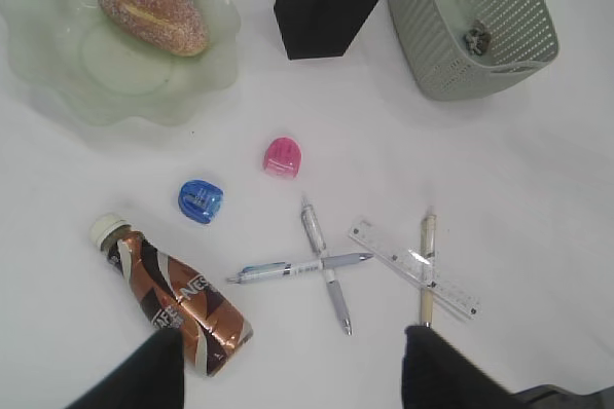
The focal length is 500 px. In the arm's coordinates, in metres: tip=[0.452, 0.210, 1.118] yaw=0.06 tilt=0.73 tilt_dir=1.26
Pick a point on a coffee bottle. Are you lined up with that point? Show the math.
Coffee bottle: pixel (178, 298)
Spot straight below the gripper: (163, 379)
Gap right in the picture ≈ 0.002 m
Gap up in the picture ≈ 0.062 m
Picture right, in the arm's axes = (cos(yaw), sin(yaw)) = (cos(0.06), sin(0.06)) = (0.998, 0.060)
Picture up, in the arm's axes = (-sin(yaw), cos(yaw)) = (-0.060, 0.998)
Move = gap right * picture right + gap up * picture up = 0.002 * (0.998, 0.060) + 0.062 * (-0.060, 0.998) = (-0.002, 0.062) m
New position = tip + move = (0.452, 0.210) + (-0.002, 0.062) = (0.450, 0.272) m
Length of the move = sqrt((-0.002)^2 + 0.062^2) = 0.062 m
Lined up (within 0.02 m)? 0.062 >= 0.02, so no
